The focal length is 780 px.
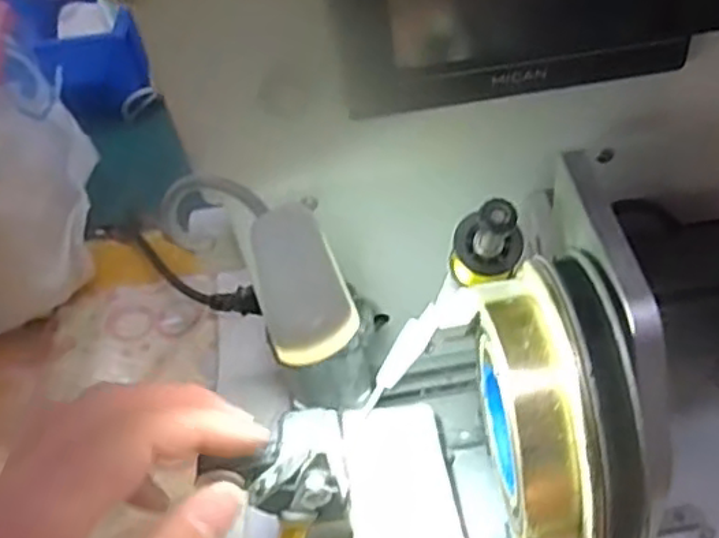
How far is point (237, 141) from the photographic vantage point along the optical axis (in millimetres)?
323

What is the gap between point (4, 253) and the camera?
526mm

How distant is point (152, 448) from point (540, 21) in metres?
0.206

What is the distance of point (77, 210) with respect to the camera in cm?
59.2

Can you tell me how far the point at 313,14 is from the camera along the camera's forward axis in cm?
29.1

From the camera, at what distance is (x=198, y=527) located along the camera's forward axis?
26.2cm

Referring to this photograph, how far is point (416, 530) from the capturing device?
40.5cm

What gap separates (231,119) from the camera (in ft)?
1.036

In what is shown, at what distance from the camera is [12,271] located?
535 mm

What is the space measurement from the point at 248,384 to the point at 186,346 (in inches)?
2.49

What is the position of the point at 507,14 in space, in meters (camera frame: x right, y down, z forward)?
(0.055, -0.092, 0.287)

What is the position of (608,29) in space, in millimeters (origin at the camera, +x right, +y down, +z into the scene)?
(95, -90, 292)

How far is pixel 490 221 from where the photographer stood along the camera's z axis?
270 mm

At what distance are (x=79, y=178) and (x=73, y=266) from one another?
0.275 ft

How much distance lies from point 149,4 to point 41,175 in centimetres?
31.6

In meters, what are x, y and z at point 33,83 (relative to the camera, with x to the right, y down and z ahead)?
(-0.252, -0.143, 0.650)
